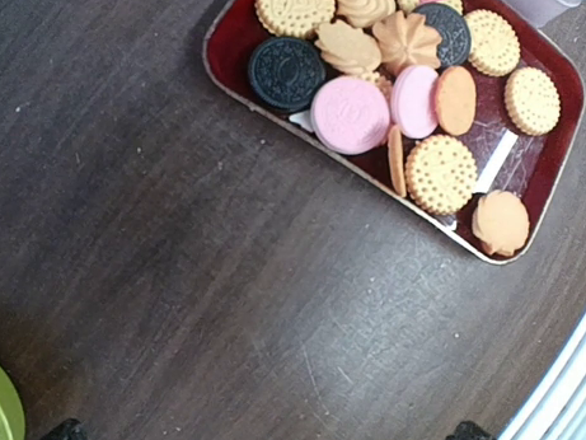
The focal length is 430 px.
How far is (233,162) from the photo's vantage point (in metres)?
0.25

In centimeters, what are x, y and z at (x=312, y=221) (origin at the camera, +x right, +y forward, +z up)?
(1.1, 25.4, -0.1)

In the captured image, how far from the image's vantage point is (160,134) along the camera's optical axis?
0.24 m

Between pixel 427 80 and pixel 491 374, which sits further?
pixel 491 374

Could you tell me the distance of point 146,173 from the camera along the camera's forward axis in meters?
0.24

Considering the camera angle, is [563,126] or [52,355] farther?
[563,126]

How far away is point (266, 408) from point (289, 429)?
0.02 metres

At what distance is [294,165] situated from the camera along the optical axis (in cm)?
25.3

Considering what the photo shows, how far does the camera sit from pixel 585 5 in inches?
11.20

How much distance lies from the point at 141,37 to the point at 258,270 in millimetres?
163

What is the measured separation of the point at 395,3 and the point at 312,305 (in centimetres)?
20.5

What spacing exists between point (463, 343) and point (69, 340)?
0.26 m

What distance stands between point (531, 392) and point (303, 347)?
18.8 centimetres

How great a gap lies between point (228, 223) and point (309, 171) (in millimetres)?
57

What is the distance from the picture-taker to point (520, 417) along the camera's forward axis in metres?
0.28

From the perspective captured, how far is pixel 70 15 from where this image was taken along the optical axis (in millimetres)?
234

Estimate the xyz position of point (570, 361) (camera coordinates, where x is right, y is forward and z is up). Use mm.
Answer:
(223, 281, -110)

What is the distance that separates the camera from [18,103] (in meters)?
0.23

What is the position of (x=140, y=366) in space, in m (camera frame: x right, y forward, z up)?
(-0.093, 0.242, -0.091)

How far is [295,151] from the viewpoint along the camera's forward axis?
0.830ft

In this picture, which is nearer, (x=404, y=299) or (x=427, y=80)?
(x=427, y=80)
